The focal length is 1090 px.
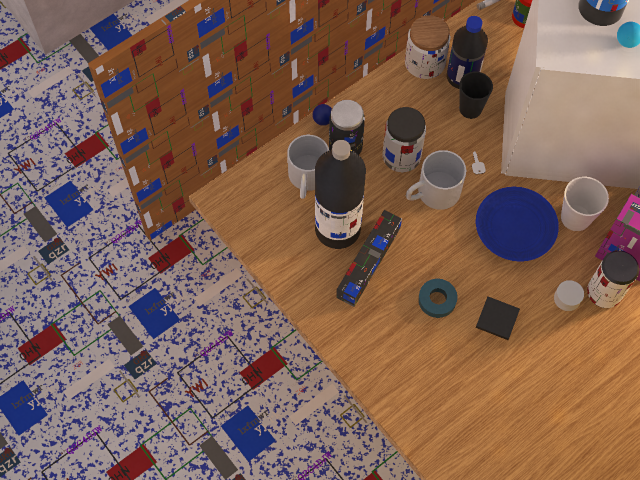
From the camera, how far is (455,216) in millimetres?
2096

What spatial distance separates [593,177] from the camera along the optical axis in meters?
2.101

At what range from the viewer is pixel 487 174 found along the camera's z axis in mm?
2134

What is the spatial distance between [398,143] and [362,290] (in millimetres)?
282

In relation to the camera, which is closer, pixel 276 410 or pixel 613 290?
pixel 613 290

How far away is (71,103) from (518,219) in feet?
4.667

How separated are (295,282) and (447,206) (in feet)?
1.079

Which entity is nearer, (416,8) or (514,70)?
(514,70)

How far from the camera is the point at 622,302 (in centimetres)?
202.3

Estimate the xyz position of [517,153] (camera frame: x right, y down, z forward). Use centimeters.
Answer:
(37.1, -16.3, 205.2)

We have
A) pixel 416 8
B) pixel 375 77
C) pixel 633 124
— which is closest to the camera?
pixel 633 124

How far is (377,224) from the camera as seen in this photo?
6.686 feet

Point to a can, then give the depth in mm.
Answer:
(613,279), 1911 mm

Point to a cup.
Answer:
(583, 202)

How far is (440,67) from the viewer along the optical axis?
86.58 inches

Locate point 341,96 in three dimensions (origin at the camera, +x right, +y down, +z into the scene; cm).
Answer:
(4.4, -29.0, 220.8)

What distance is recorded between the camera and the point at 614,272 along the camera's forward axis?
6.285 feet

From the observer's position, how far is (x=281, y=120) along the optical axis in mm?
2784

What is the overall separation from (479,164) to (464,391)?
1.518 ft
